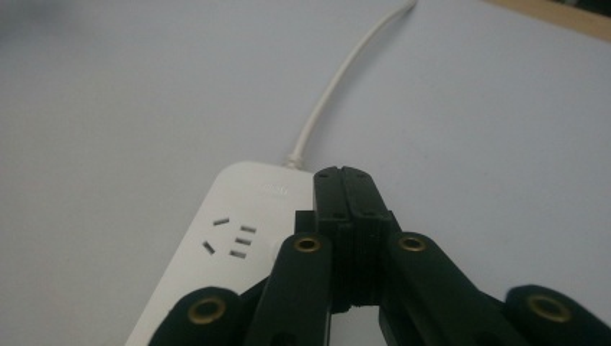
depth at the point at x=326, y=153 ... 0.225 meters
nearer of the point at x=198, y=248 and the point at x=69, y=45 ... The point at x=198, y=248
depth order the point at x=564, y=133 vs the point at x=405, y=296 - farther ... The point at x=564, y=133
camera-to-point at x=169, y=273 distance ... 0.143 meters
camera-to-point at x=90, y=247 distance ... 0.183 meters
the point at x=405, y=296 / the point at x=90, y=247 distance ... 0.192 meters
